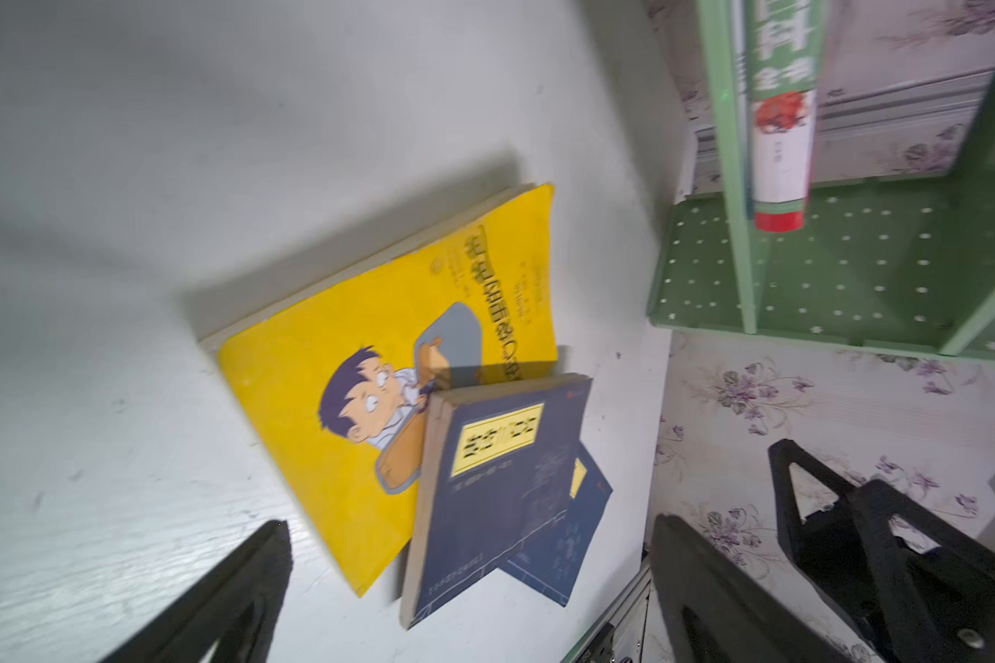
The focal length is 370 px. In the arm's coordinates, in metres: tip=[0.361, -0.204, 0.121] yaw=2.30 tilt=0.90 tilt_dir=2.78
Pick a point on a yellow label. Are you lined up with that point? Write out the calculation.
Yellow label: at (494, 436)
Where the gripper would land if it went straight down: (308, 438)
Error right in the image ≈ 0.111 m
Error up in the image ≈ -0.028 m
Image right, in the arm's axes = (cos(yaw), sin(yaw)) = (cos(2.30), sin(2.30)) = (-0.666, 0.746)
Image up, in the arm's axes = (-sin(yaw), cos(yaw)) = (-0.746, -0.666)
Move = error right × image right + error up × image up = 0.111 × (-0.666, 0.746) + (-0.028) × (-0.746, -0.666) = (-0.053, 0.101) m
New position = tip + move = (0.361, -0.204) + (-0.053, 0.101) = (0.308, -0.103) m
Length of the move = √((-0.053)² + 0.101²) = 0.114 m
Lined up (within 0.02 m)? 0.114 ≥ 0.02, so no
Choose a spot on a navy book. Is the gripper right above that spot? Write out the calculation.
Navy book: at (545, 564)
Where the gripper would land if it went straight down: (308, 438)
Error right in the image ≈ 0.219 m
Error up in the image ≈ -0.183 m
Image right, in the arm's axes = (cos(yaw), sin(yaw)) = (cos(2.30), sin(2.30)) = (-0.666, 0.746)
Image up, in the arm's axes = (-sin(yaw), cos(yaw)) = (-0.746, -0.666)
Move = error right × image right + error up × image up = 0.219 × (-0.666, 0.746) + (-0.183) × (-0.746, -0.666) = (-0.009, 0.285) m
New position = tip + move = (0.361, -0.204) + (-0.009, 0.285) = (0.352, 0.081) m
Length of the move = √((-0.009)² + 0.285²) = 0.285 m
Lined up (within 0.02 m)? 0.285 ≥ 0.02, so no
